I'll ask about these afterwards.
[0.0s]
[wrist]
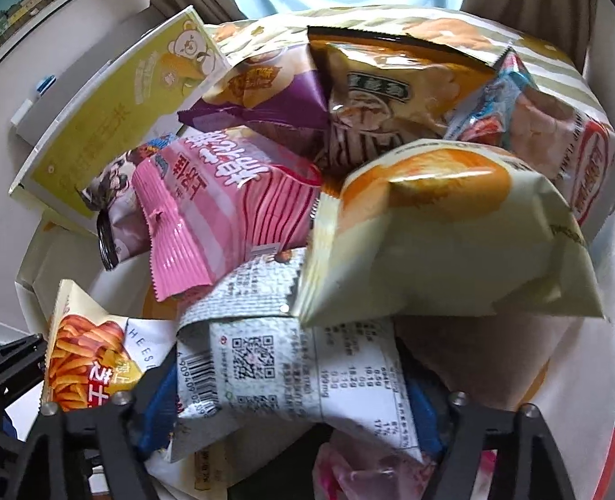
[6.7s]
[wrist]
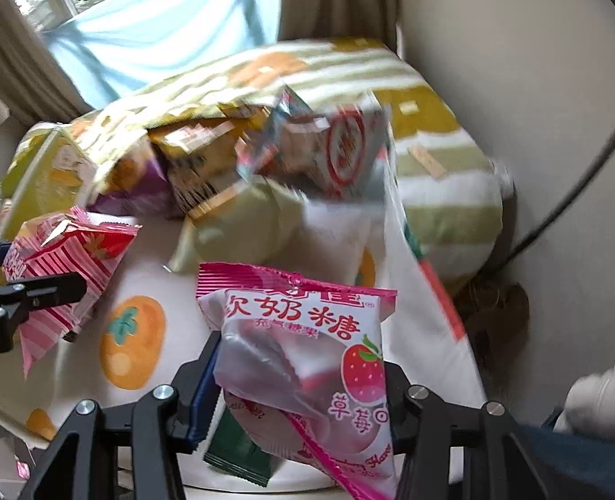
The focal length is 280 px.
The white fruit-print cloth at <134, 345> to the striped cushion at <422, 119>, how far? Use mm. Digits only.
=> 683
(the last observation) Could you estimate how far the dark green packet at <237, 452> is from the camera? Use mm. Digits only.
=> 151
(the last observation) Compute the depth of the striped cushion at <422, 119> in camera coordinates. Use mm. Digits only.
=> 557
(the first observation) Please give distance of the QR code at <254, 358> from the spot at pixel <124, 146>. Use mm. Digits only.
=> 249
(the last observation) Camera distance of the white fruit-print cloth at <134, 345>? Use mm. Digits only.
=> 214
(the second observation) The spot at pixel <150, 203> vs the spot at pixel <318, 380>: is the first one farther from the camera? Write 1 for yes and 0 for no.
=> 1
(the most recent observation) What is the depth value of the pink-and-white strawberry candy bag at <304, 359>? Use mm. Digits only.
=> 79
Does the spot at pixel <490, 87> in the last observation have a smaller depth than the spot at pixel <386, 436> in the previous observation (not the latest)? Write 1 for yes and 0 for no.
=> 0
